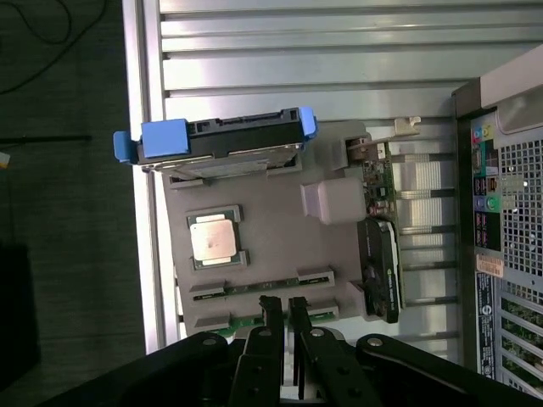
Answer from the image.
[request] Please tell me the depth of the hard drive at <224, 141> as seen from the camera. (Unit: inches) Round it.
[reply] 8 inches
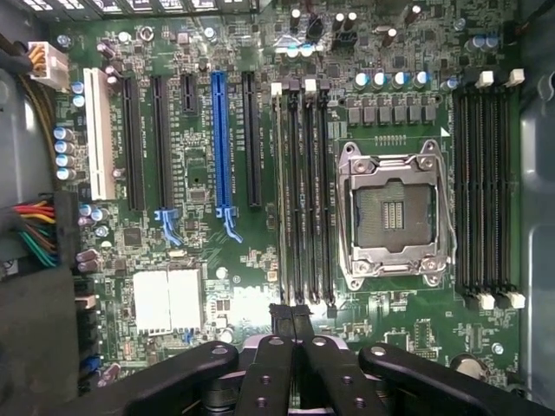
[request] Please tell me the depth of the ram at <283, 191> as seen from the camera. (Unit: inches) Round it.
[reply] 9 inches
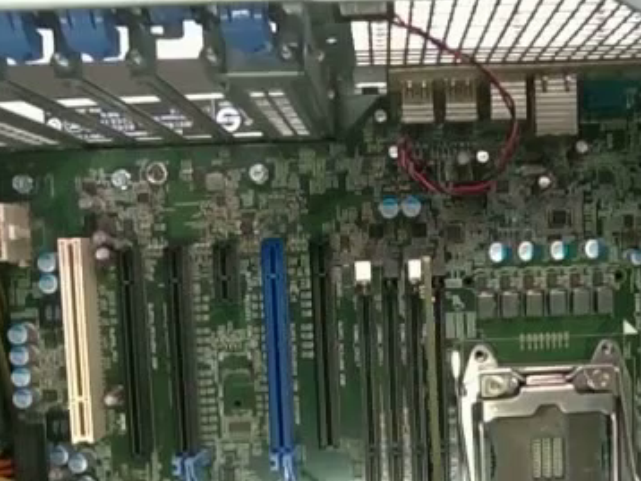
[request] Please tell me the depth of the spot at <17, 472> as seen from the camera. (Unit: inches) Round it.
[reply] 12 inches
